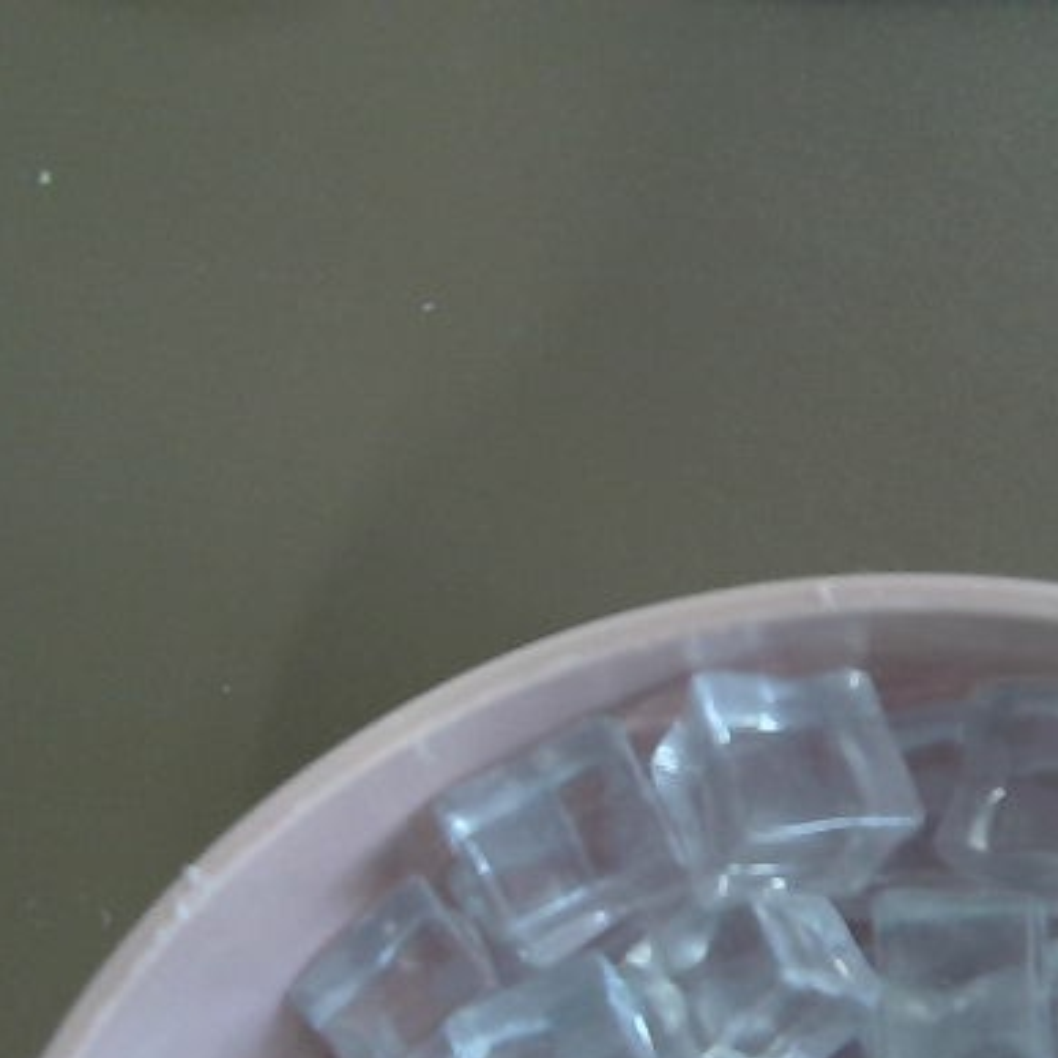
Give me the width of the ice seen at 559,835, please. 27 millimetres.
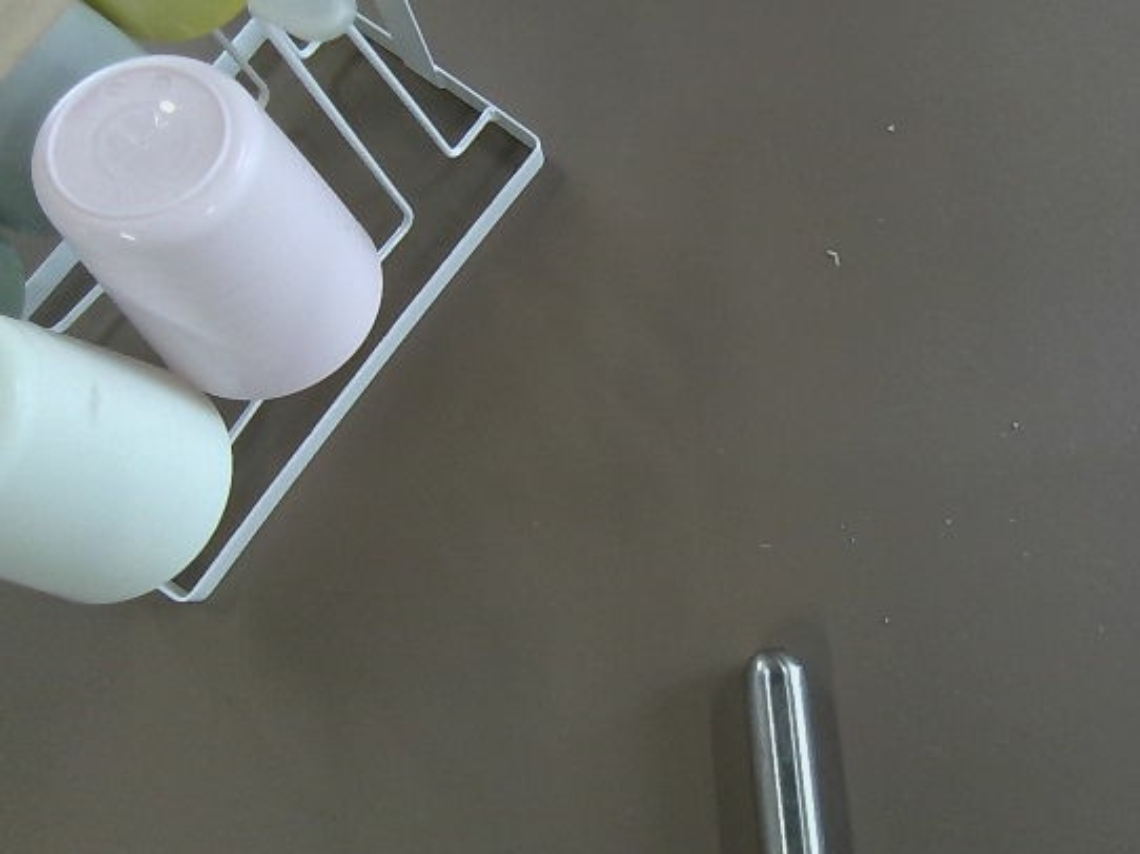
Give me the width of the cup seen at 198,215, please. 61 millimetres.
